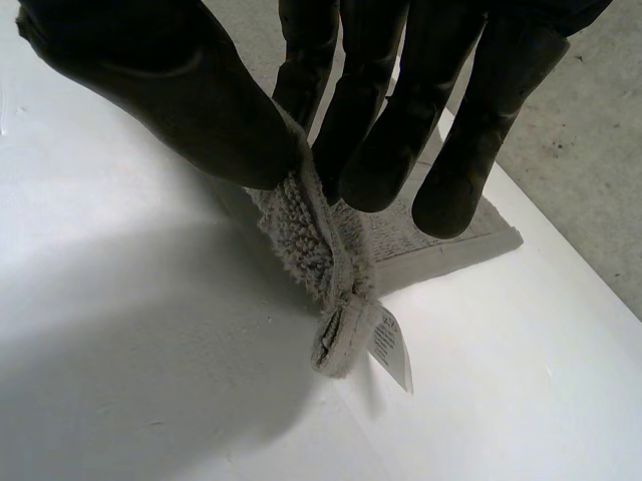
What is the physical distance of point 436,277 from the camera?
26.6 cm

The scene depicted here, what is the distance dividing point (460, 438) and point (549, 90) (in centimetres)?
55.0

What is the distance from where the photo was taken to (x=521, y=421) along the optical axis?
0.218 meters

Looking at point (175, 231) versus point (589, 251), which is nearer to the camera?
point (175, 231)

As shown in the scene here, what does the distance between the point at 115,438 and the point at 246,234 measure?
0.316 feet

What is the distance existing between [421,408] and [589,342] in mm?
269

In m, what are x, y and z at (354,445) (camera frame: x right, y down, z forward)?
(0.014, 0.078, 0.148)

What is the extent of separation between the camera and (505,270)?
0.346 metres

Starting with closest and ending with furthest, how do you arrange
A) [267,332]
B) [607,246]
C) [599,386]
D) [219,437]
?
1. [219,437]
2. [267,332]
3. [599,386]
4. [607,246]

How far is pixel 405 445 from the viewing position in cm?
16.2

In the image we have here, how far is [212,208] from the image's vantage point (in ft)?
0.591

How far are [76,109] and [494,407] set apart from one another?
25.3 centimetres

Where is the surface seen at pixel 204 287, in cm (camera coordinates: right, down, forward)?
(-4.4, 1.9, 15.3)

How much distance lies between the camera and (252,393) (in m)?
0.138

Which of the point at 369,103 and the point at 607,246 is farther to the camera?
the point at 607,246

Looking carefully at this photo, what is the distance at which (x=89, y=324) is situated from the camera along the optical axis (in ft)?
0.398

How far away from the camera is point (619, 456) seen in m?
0.258

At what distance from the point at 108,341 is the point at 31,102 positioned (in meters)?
0.110

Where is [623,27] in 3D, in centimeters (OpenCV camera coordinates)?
(38.9, -26.7, 49.9)

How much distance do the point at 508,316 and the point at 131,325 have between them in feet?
0.857

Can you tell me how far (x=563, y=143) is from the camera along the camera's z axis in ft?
1.832

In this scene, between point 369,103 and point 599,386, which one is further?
point 599,386

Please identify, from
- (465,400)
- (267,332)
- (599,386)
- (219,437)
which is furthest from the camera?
(599,386)
